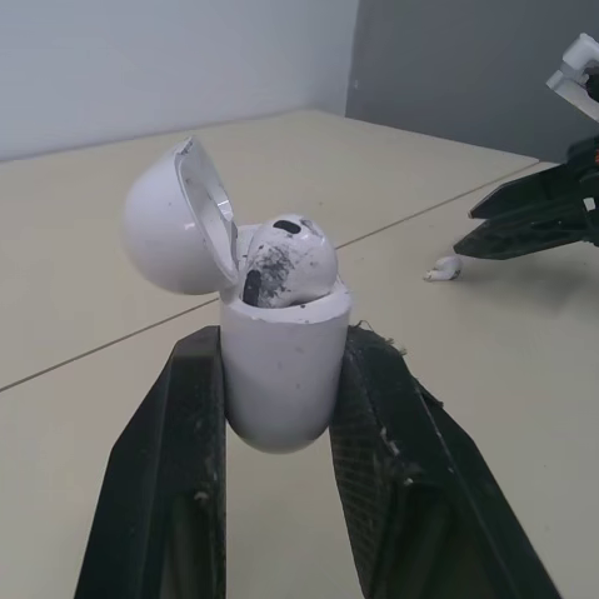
[request] Please tell me the depth of the rounded lid located at <179, 230> as seen from the camera. I need it in centimeters. Roughly is fine. Spell it out.
[reply] Seven centimetres
[request] Does the rounded lid located at <179, 230> fit in 3 centimetres of space side to side?
[reply] Yes
